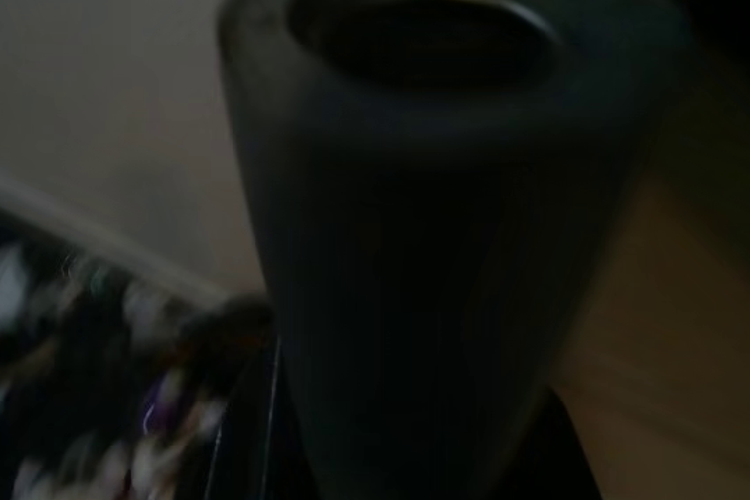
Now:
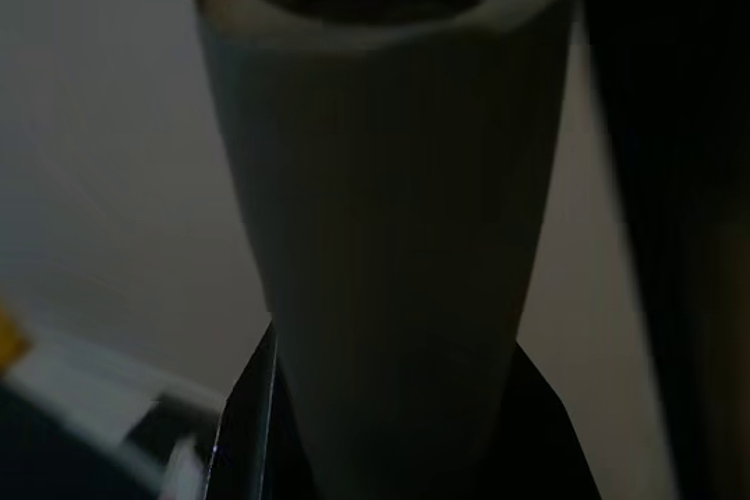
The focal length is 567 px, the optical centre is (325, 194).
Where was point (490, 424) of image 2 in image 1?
on the gripper
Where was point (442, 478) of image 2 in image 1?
on the gripper
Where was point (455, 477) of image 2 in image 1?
on the gripper
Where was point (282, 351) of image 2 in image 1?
on the gripper
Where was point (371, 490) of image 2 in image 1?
on the gripper
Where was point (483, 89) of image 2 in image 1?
on the gripper
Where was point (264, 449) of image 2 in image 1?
on the gripper
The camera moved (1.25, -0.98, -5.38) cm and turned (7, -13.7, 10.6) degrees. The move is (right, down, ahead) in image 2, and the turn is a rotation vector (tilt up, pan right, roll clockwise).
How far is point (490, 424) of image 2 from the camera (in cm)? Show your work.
In image 1: it moves with the camera, so can't triangulate
Depth by eye ≈ 6.3 cm
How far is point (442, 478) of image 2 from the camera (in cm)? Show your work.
In image 1: it moves with the camera, so can't triangulate
Depth by eye ≈ 6.0 cm
